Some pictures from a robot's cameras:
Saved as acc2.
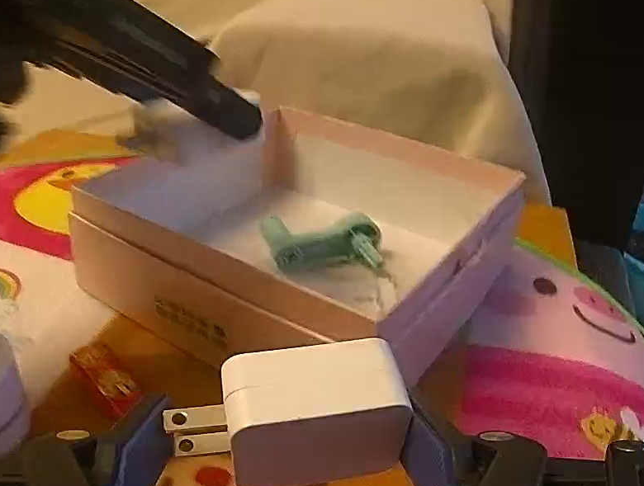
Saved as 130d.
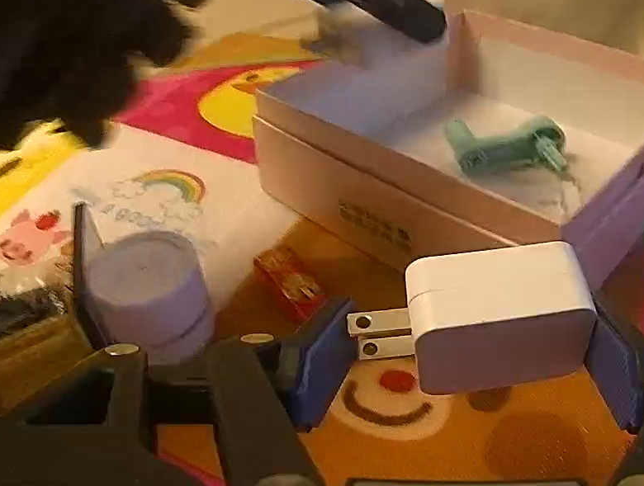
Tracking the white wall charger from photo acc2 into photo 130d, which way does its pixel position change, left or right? right
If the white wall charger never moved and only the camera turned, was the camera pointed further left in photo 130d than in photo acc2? yes
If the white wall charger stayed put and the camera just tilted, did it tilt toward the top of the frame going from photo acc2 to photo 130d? no
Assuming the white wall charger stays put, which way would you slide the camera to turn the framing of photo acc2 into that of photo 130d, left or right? left
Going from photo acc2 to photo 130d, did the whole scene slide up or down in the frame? up
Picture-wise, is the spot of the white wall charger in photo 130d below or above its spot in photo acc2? above
